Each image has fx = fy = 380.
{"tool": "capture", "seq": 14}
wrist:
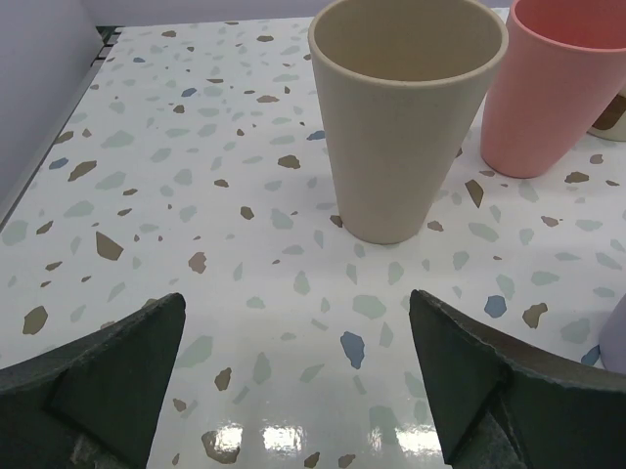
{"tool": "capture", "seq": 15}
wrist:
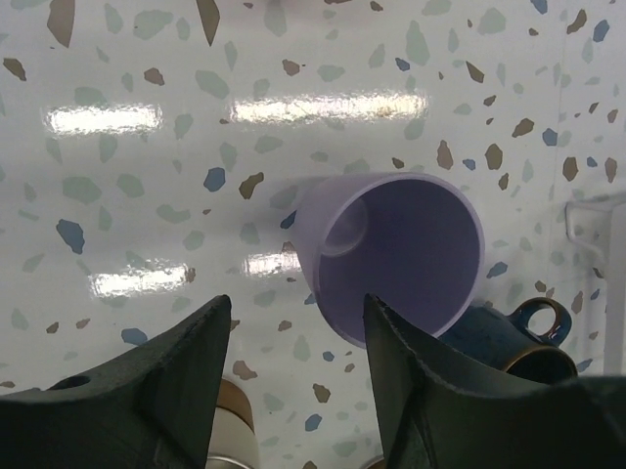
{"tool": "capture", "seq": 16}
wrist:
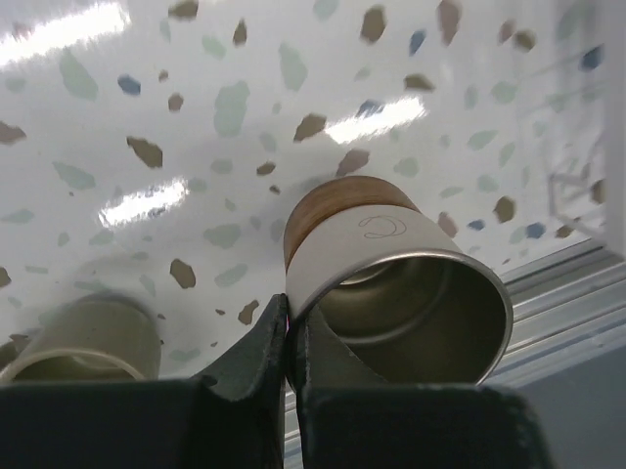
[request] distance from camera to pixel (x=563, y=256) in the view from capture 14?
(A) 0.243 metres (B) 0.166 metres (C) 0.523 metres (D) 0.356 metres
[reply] A
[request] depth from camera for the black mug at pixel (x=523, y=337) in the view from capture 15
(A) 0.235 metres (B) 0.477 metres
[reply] A
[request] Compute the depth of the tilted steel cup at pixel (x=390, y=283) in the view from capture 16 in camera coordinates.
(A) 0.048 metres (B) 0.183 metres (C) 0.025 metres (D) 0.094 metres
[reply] B
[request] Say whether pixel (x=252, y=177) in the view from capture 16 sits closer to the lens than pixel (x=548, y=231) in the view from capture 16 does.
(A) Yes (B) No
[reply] A
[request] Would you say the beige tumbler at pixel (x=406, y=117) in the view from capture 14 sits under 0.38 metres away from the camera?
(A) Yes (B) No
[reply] A
